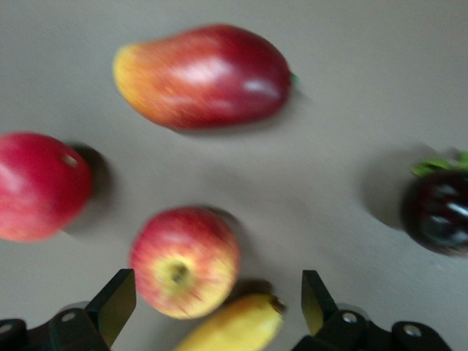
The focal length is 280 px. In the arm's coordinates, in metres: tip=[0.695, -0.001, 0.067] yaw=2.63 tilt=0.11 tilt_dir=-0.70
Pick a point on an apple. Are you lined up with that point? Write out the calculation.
Apple: at (184, 255)
Where the gripper would land: (220, 279)
Offset right in the picture: about -0.021 m
Offset up in the picture: about 0.016 m
Picture right, in the arm's axes = (cos(yaw), sin(yaw)) = (cos(2.63), sin(2.63)) = (-0.872, 0.490)
Picture up, in the arm's axes = (-sin(yaw), cos(yaw)) = (-0.490, -0.872)
Move = offset right * picture right + offset up * picture up = -0.021 * (-0.872, 0.490) + 0.016 * (-0.490, -0.872) = (0.010, -0.024) m
Goal = tip + move = (0.695, -0.001) + (0.010, -0.024) = (0.705, -0.025) m
Distance to move = sqrt(0.010^2 + (-0.024)^2) = 0.026 m
Lined up (within 0.02 m)? 0.026 >= 0.02, so no
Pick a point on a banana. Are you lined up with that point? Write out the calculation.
Banana: at (246, 325)
Where the gripper would land: (220, 279)
Offset right in the picture: about 0.012 m
Offset up in the picture: about -0.048 m
Picture right, in the arm's axes = (cos(yaw), sin(yaw)) = (cos(2.63), sin(2.63)) = (-0.872, 0.490)
Picture up, in the arm's axes = (-sin(yaw), cos(yaw)) = (-0.490, -0.872)
Move = offset right * picture right + offset up * picture up = 0.012 * (-0.872, 0.490) + (-0.048) * (-0.490, -0.872) = (0.013, 0.048) m
Goal = tip + move = (0.695, -0.001) + (0.013, 0.048) = (0.708, 0.047) m
Distance to move = sqrt(0.013^2 + 0.048^2) = 0.050 m
Lined up (within 0.02 m)? 0.050 >= 0.02, so no
